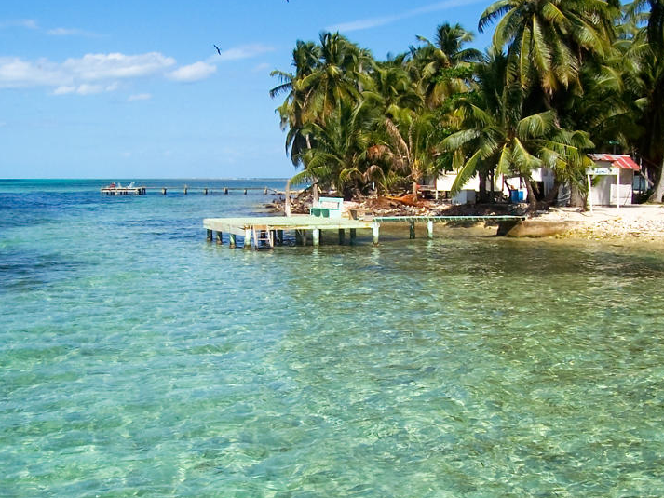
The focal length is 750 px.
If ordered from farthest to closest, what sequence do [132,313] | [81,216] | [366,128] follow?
[81,216], [366,128], [132,313]

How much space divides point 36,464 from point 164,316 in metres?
7.81

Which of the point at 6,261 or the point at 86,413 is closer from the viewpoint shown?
the point at 86,413

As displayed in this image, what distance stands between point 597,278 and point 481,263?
428 centimetres

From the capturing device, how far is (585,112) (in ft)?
110

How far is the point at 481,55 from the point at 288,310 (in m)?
29.6

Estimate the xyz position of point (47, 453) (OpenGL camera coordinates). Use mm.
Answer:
(-3001, -2158, -7853)

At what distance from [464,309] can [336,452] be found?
8391 mm

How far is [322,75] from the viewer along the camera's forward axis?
4822 centimetres

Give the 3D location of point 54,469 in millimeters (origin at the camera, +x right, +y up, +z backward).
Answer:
(-2773, -2206, -7446)

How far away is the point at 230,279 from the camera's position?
2046 centimetres

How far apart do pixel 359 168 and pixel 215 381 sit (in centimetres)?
3458

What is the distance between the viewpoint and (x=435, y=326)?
14024 millimetres

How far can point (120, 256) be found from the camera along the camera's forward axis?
27.2 meters

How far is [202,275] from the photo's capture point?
21523mm

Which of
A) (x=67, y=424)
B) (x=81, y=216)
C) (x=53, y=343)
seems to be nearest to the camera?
(x=67, y=424)

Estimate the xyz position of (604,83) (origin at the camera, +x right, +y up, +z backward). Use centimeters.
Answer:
(1136, 689, -3156)

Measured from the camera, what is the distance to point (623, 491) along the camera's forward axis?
683cm

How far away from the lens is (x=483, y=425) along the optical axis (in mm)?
8614

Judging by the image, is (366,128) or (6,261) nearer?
(6,261)

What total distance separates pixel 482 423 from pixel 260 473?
111 inches

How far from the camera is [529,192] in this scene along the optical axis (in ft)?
113

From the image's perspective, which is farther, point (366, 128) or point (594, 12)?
point (366, 128)
